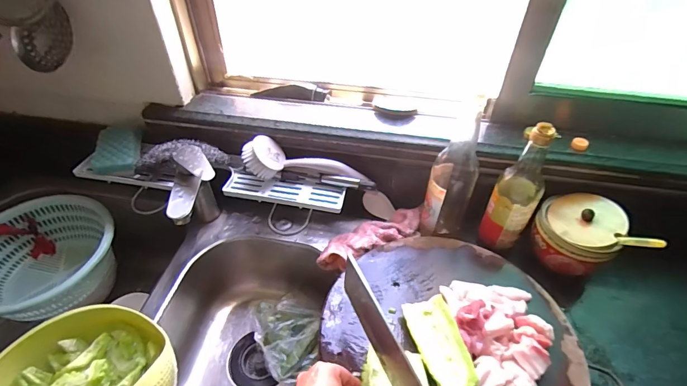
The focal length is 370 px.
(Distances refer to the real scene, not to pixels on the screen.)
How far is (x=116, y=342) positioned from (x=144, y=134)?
0.400 metres

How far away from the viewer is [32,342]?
44.8 centimetres

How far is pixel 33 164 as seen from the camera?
121.0cm

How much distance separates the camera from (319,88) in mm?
727

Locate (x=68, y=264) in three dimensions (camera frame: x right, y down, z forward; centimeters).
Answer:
(-56.5, 14.7, 77.1)

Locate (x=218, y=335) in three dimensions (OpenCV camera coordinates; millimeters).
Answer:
(-232, 265, 694)

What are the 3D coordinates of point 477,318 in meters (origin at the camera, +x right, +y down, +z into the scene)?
(0.175, 0.163, 0.487)

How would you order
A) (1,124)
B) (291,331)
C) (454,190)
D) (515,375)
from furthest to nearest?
(1,124), (291,331), (454,190), (515,375)

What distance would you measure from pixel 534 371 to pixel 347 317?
0.794ft

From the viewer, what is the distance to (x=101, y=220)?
0.730 metres

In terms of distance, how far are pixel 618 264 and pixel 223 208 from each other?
0.738m

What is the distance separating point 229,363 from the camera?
2.218 feet

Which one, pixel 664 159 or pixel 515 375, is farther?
pixel 664 159

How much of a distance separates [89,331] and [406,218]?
501 mm

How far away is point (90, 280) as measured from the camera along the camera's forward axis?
2.274 ft

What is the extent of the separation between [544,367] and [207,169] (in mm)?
544

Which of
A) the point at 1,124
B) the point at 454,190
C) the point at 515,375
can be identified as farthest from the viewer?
the point at 1,124

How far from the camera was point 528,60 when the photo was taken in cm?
60.2

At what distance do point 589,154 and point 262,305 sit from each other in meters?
0.620

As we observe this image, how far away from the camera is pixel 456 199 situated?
60.0cm

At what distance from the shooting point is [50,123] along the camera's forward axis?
1172mm

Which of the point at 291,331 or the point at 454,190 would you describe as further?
the point at 291,331
